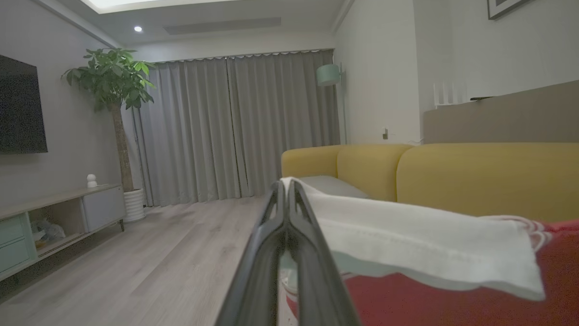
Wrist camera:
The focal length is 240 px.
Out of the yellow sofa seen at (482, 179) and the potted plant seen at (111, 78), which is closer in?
the yellow sofa

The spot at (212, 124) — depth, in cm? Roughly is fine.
337 centimeters

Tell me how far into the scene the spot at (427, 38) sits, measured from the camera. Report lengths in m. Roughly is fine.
1.61 meters

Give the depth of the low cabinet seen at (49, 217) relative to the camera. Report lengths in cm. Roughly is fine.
180 centimeters

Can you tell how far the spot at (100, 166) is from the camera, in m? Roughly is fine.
2.53 meters

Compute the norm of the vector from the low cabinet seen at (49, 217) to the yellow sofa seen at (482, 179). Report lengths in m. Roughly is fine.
2.88 meters

